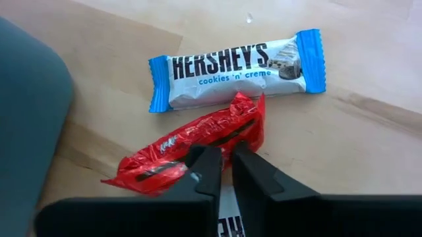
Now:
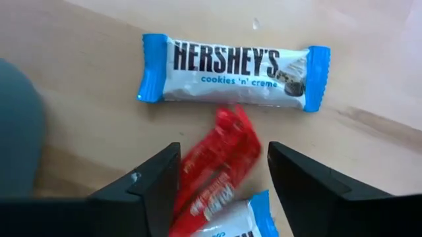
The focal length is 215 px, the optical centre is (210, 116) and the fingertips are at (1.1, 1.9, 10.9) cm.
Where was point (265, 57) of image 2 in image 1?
[253, 51]
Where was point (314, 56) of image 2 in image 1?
[304, 40]
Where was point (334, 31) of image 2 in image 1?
[328, 19]
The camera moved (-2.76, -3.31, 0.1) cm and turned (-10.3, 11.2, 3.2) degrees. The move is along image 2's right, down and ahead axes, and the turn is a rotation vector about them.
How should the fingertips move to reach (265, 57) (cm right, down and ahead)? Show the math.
Same point in image 1: (253, 51)
Lens distortion: small
Corrected for the turn = (253, 51) rotated by (10.3, -11.2, -3.2) degrees = (207, 6)
Shift in x = 207 − 265 = -58 px
Pixels from centre = 207 − 210 = -3 px
Depth = (focal length × move right − pixels from centre × move ahead) ÷ shift = (215 × (-2.76) − (-3) × 0.1) ÷ (-58) = (-593.4 − (-0.3)) ÷ (-58) = -593.1 ÷ (-58) = 10.2 cm
Right of the camera = (x − centre x) × depth ÷ focal length = (265 − 210) × 10.2 ÷ 215 = 2.6 cm
Down from the camera = (y − centre y) × depth ÷ focal length = (57 − 116) × 10.2 ÷ 215 = -2.8 cm
Offset = (right, down, depth) − fingertips = (2.6, -2.8, 10.2) − (1.1, 1.9, 10.9) = (1.5, -4.7, -0.7) cm
If I closed now, would that point be between the fingertips? no
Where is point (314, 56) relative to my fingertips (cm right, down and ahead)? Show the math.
Same point in image 1: (304, 40)
Lens distortion: small
Corrected for the turn = (304, 40) rotated by (10.3, -11.2, -3.2) degrees = (257, -5)
Shift in y = -5 − 56 = -61 px
Pixels from centre = -5 − 116 = -121 px
Depth = (focal length × move down − pixels from centre × move ahead) ÷ shift = (215 × (-3.31) − (-121) × 0.1) ÷ (-61) = (-711.65 − (-12.1)) ÷ (-61) = -699.55 ÷ (-61) = 11.5 cm
Right of the camera = (x − centre x) × depth ÷ focal length = (314 − 210) × 11.5 ÷ 215 = 5.6 cm
Down from the camera = (y − centre y) × depth ÷ focal length = (56 − 116) × 11.5 ÷ 215 = -3.2 cm
Offset = (right, down, depth) − fingertips = (5.6, -3.2, 11.5) − (1.1, 1.9, 10.9) = (4.5, -5.1, 0.6) cm
If I closed now, would that point be between the fingertips? no
